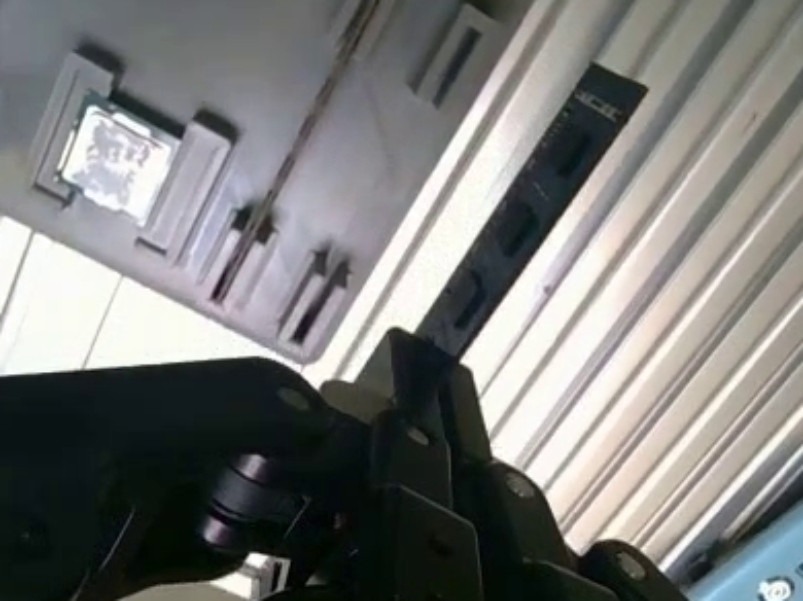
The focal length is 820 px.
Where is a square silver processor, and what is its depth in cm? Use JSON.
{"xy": [118, 157], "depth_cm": 30.4}
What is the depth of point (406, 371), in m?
0.143
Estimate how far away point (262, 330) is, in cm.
34.8
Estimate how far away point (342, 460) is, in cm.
11.2
